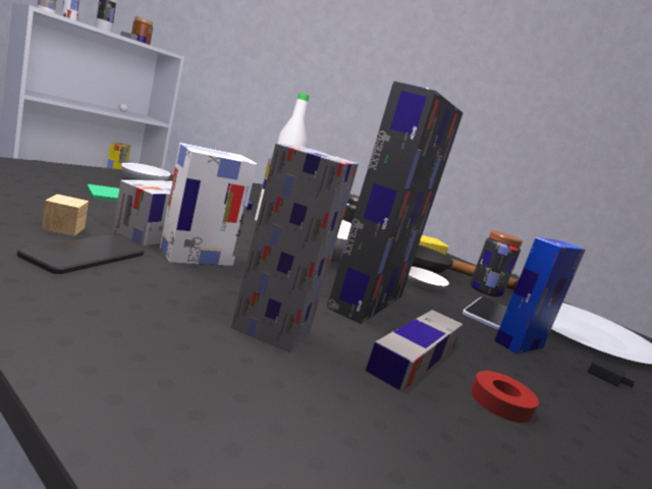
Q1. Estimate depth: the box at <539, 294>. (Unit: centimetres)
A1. 65.9 cm

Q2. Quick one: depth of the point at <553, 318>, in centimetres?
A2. 71.7 cm

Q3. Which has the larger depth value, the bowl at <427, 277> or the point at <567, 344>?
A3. the bowl at <427, 277>

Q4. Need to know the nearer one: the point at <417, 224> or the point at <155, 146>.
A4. the point at <417, 224>

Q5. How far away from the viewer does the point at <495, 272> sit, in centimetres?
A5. 93.8 cm

